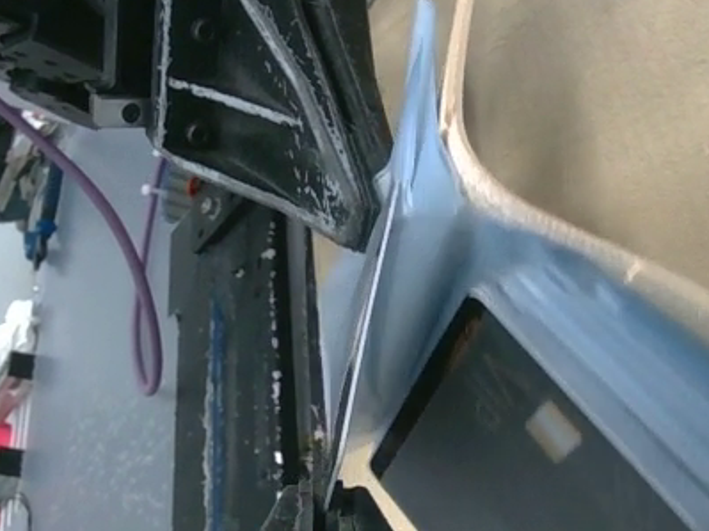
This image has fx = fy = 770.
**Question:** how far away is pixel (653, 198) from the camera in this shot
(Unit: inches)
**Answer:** approx. 8.4 inches

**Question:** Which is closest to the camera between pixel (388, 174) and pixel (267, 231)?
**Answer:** pixel (388, 174)

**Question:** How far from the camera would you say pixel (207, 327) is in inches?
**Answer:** approx. 17.4 inches

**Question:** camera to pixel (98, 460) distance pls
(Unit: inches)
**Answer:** approx. 21.6 inches

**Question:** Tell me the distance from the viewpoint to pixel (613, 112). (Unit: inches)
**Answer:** approx. 9.2 inches

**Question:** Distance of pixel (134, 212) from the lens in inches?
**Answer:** approx. 24.5 inches

